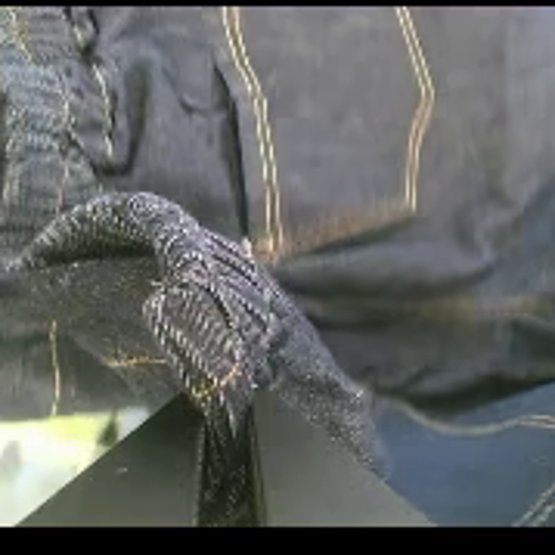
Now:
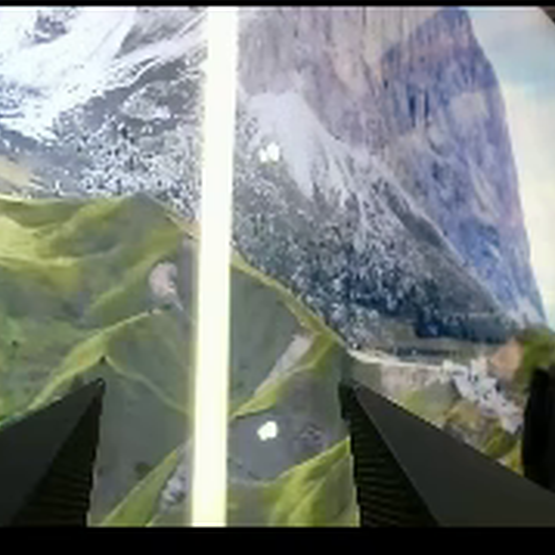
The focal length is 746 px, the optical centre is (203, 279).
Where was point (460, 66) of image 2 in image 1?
out of view
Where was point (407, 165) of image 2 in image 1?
out of view
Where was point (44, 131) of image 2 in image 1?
out of view
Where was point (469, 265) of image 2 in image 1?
out of view
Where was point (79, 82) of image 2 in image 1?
out of view
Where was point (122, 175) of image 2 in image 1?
out of view
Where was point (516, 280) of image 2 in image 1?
out of view
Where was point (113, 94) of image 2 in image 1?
out of view
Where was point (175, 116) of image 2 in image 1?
out of view
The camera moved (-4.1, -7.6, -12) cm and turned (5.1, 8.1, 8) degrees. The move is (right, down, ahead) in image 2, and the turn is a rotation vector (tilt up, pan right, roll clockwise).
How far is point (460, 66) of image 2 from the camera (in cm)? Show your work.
Same point in image 1: out of view, so can't triangulate
Depth ≈ 85.2 cm
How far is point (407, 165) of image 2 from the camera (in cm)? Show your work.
Same point in image 1: out of view, so can't triangulate
Depth ≈ 73.4 cm
